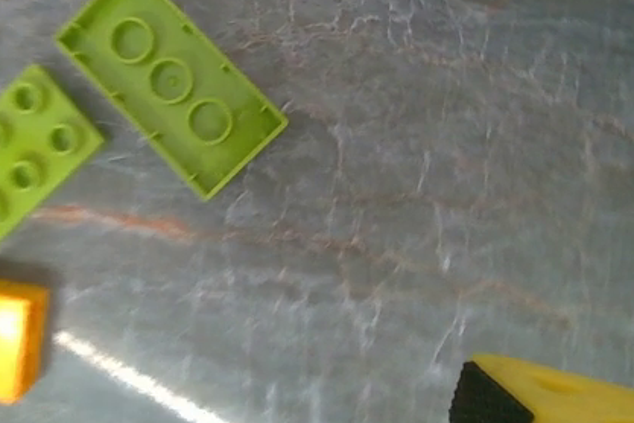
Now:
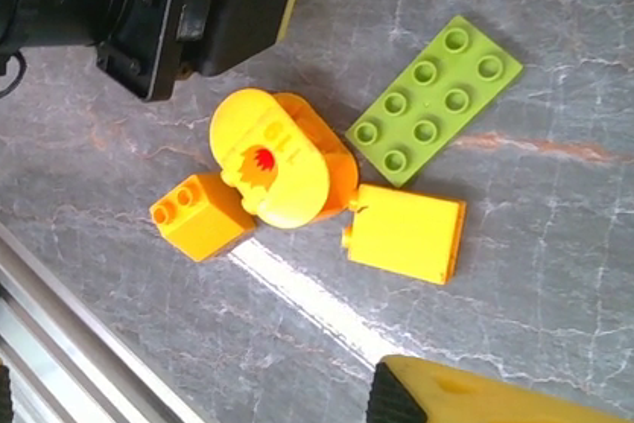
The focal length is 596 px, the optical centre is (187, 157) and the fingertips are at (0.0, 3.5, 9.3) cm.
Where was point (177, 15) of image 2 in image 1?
out of view
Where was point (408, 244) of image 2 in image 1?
out of view
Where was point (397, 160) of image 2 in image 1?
out of view
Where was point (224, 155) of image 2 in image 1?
out of view
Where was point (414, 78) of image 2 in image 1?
out of view
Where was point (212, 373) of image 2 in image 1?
out of view
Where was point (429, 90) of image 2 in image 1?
out of view
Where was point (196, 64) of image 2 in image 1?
out of view
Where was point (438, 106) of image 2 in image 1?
[5, 180]
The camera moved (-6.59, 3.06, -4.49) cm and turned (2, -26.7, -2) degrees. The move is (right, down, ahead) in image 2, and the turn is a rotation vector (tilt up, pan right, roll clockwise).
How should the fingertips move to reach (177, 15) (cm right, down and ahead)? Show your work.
Same point in image 1: out of view, so can't triangulate
Estimated depth: about 18.5 cm
Right of the camera = (x - centre x) * depth / focal length = (177 - 187) * 18.5 / 596 = -0.3 cm
Down from the camera = (y - centre y) * depth / focal length = (15 - 157) * 18.5 / 596 = -4.4 cm
Offset = (right, down, depth) - fingertips = (-0.3, -4.4, 18.5) - (0.0, 3.5, 9.3) = (-0.3, -7.9, 9.2) cm
Between the fingers? no
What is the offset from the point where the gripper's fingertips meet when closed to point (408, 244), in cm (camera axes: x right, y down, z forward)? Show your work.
Same point in image 1: out of view, so can't triangulate
Estimated depth: about 22.8 cm
Right of the camera = (x - centre x) * depth / focal length = (408 - 187) * 22.8 / 596 = 8.5 cm
Down from the camera = (y - centre y) * depth / focal length = (244 - 157) * 22.8 / 596 = 3.3 cm
Offset = (right, down, depth) - fingertips = (8.5, 3.3, 22.8) - (0.0, 3.5, 9.3) = (8.5, -0.2, 13.5) cm
Between the fingers? no
